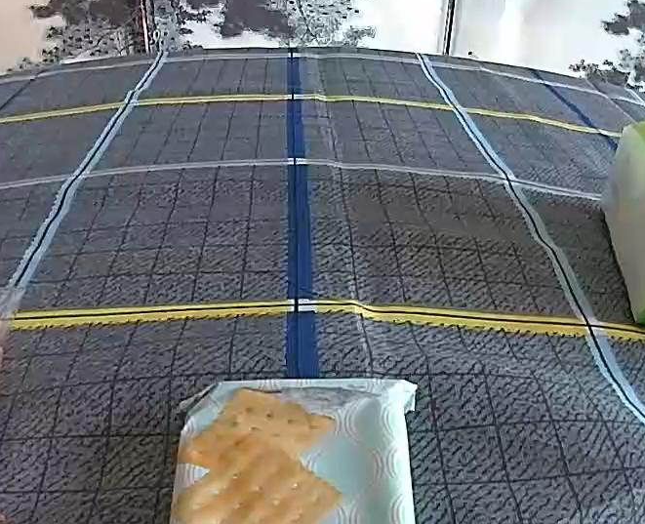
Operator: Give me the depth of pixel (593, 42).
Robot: It's 0.972 meters away.
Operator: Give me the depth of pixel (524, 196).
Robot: It's 0.278 meters away.
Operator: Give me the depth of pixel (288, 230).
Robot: It's 0.234 meters away.
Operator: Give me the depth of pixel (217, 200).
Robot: It's 0.253 meters away.
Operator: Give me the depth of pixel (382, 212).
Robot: It's 0.250 meters away.
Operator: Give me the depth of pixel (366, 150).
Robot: It's 0.304 meters away.
